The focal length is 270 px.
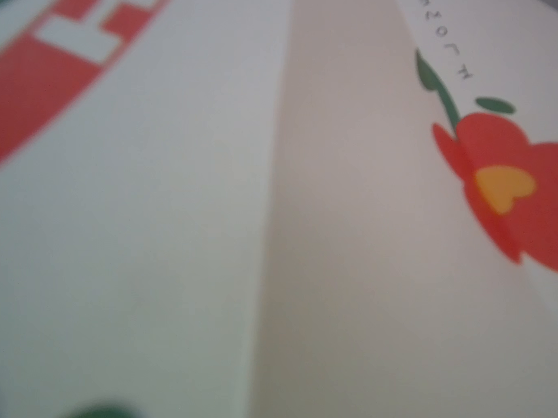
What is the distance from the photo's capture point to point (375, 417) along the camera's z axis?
62mm

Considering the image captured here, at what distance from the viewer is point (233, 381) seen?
7.2cm

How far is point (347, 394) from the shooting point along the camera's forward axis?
5.6 cm

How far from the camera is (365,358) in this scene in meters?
0.06

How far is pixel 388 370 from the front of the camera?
55 millimetres

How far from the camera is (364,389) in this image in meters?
0.07

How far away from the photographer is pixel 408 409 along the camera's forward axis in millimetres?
52

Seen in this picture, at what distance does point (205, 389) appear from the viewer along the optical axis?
73mm
